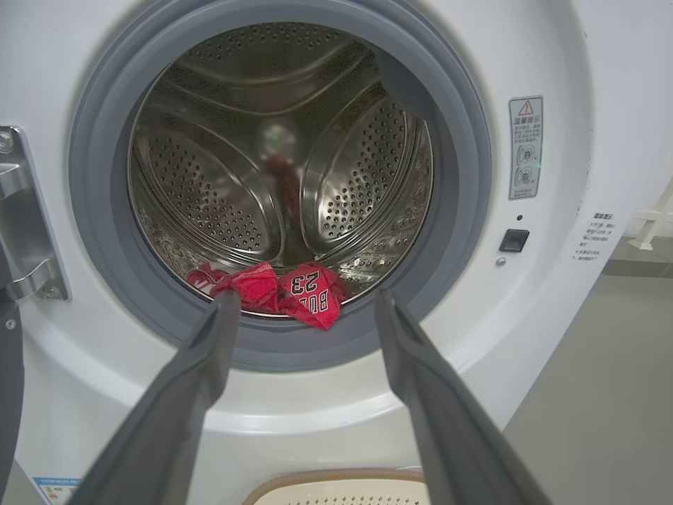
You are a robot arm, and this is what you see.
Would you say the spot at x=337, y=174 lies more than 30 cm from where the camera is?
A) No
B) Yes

B

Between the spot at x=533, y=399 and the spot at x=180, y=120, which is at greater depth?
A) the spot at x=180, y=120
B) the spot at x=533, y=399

B

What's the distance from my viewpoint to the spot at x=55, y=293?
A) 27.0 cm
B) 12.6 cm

A

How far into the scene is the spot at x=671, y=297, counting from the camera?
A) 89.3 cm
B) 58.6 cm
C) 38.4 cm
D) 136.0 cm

D

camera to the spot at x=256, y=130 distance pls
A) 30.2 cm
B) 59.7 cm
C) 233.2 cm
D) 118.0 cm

B

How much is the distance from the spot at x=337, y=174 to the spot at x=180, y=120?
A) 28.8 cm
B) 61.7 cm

A

